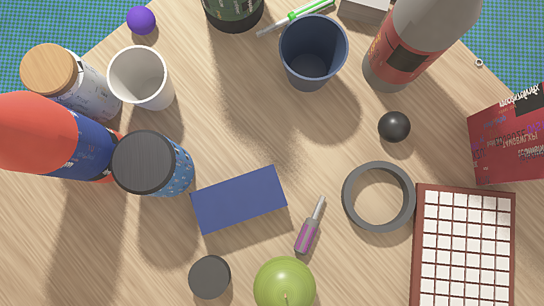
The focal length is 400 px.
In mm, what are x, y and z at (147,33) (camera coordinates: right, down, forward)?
(-176, -169, 559)

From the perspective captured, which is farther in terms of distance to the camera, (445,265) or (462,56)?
(462,56)

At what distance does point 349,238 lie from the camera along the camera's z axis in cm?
53.3

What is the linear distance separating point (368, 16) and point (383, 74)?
0.340ft

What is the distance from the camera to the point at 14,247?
535mm

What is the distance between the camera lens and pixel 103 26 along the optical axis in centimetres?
139.2

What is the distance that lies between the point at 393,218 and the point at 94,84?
1.372ft

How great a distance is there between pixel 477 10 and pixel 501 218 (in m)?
0.29

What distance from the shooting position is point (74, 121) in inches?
15.82

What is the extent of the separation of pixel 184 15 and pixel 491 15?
4.058 ft

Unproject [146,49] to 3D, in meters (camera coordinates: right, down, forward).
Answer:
(-0.155, -0.128, 0.488)

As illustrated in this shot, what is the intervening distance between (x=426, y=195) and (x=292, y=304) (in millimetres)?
226

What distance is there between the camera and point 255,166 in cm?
54.8

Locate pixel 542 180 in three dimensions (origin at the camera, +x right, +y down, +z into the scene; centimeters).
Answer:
(37.0, 3.8, 54.2)

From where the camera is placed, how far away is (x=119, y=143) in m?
0.44

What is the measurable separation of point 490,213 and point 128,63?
0.51 metres

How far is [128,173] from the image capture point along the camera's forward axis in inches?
17.21

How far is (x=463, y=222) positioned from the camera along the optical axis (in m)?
0.52

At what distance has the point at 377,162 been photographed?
0.52m

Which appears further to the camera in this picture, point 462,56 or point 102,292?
point 462,56
